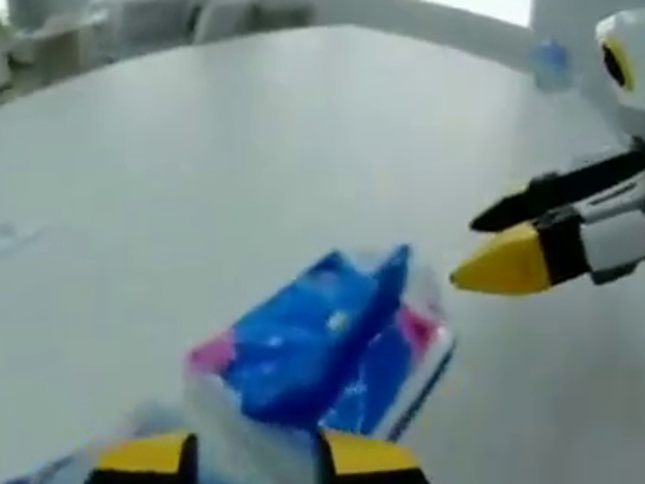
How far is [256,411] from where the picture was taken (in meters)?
0.15

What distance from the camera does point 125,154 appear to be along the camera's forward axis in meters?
0.39

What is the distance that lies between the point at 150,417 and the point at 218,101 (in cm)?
48.8

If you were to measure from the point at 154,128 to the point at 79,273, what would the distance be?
0.27 m

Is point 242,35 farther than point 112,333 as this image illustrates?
Yes

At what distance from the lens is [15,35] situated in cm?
194.5

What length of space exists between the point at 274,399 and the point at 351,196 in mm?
226

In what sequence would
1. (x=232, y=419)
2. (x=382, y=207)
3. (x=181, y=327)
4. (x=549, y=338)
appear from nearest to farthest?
1. (x=232, y=419)
2. (x=181, y=327)
3. (x=549, y=338)
4. (x=382, y=207)

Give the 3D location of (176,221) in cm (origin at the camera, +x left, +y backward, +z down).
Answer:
(11.5, -29.3, -1.7)

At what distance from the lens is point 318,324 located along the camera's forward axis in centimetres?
20.7

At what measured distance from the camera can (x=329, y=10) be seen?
2.08 meters

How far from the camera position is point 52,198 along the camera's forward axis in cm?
31.0

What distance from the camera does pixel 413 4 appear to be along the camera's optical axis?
182.6 cm

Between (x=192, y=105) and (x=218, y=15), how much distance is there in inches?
28.00

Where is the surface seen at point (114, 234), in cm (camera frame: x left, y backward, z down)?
(16.2, -27.4, -0.8)

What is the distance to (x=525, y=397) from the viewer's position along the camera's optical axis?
0.647 ft

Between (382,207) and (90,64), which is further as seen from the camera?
(90,64)

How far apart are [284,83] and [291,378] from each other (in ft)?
1.93

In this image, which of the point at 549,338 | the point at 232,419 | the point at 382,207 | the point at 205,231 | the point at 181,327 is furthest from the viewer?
the point at 382,207

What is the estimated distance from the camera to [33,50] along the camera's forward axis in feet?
7.05

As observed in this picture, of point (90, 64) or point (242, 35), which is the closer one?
point (242, 35)

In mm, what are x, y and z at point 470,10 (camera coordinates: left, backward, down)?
(-833, -1687, -1217)

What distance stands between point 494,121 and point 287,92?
0.36 meters
